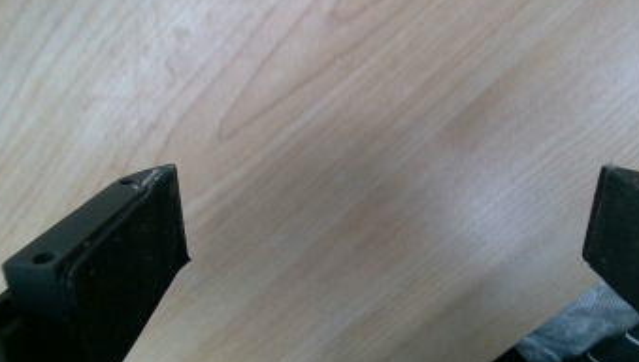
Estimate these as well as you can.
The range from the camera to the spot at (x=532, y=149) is 5.0 inches.
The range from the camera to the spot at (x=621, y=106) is 4.8 inches.
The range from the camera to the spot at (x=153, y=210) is 3.2 inches.
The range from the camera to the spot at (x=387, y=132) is 5.1 inches.
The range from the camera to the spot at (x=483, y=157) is 5.1 inches.
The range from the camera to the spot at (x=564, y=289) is 5.6 inches.
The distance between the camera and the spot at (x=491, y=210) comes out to 5.3 inches.
